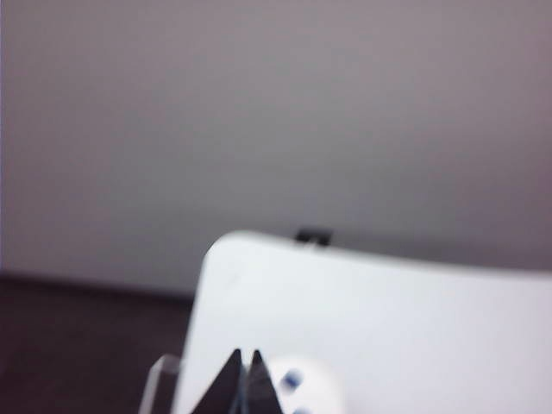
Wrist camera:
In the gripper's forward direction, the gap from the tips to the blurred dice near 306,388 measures 16.0 cm.
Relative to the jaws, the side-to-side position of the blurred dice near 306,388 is 2.8 cm right.
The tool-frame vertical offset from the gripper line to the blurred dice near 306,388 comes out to 22.5 cm down.
